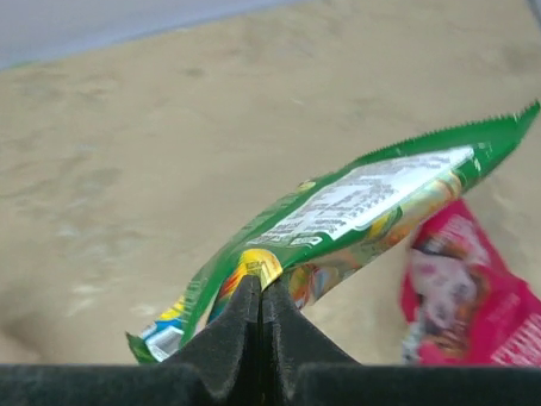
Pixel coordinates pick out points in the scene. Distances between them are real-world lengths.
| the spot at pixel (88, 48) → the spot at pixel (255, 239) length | 55.0 centimeters |
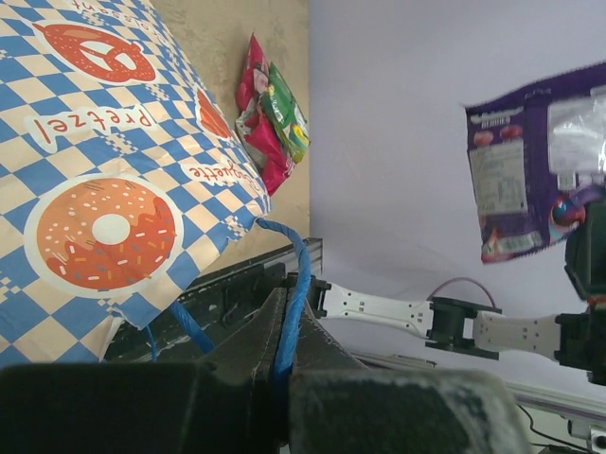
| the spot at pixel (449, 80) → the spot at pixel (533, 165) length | 54.2 centimeters |
